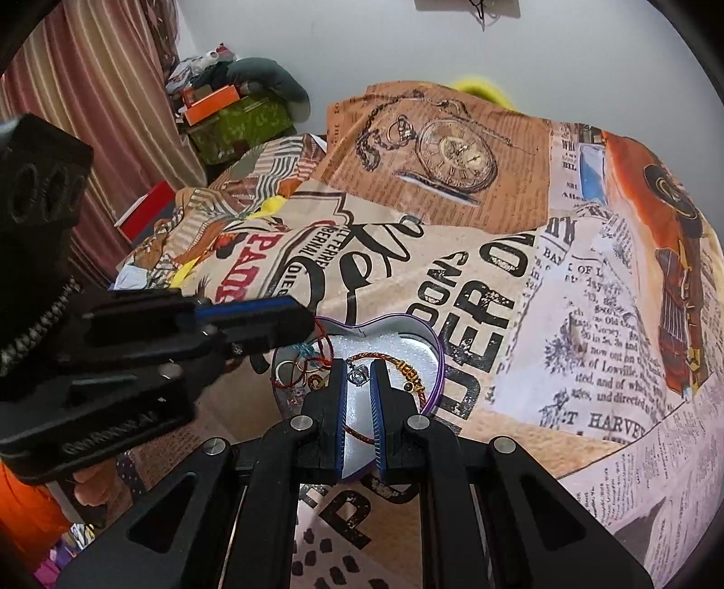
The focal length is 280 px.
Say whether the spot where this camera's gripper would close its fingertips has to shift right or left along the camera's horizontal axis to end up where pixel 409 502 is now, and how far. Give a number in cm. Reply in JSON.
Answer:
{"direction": "right", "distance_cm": 3.0}

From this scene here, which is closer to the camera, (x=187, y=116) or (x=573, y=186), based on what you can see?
(x=573, y=186)

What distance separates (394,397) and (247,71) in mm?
1534

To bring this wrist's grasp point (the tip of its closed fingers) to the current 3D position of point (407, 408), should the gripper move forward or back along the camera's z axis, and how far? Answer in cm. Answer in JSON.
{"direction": "back", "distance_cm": 4.1}

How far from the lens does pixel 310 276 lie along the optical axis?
0.227m

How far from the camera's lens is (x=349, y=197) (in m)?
0.385

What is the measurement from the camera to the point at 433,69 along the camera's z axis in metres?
0.848

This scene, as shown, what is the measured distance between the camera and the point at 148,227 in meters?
0.854

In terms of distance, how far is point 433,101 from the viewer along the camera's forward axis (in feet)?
1.215

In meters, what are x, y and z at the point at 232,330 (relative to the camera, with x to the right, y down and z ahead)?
(-0.048, 0.012, 0.104)

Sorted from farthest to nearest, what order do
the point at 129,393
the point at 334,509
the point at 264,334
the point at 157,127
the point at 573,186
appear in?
1. the point at 157,127
2. the point at 573,186
3. the point at 334,509
4. the point at 264,334
5. the point at 129,393

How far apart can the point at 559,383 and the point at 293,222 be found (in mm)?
363

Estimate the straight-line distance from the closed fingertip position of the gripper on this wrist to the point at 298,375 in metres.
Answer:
0.051

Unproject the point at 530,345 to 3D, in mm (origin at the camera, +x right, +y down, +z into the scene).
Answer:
(117, 30, 156)

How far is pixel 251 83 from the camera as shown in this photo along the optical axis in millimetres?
1026

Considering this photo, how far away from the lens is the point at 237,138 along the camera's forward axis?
3.801ft

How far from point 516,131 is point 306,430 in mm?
573

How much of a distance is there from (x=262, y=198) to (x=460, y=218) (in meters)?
0.646

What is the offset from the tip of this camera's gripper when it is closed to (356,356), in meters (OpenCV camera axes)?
(0.001, -0.002, 0.038)

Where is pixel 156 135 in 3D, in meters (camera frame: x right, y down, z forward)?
(-1.136, -0.951, 1.106)

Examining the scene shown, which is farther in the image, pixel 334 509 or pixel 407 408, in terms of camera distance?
pixel 334 509

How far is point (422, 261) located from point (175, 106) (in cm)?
175.1

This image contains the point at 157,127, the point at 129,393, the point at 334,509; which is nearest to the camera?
the point at 129,393

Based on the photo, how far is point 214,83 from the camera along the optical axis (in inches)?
36.95

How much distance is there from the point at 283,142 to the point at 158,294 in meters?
0.915

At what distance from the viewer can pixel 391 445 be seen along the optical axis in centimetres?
7.2

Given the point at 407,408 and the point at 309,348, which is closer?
the point at 407,408
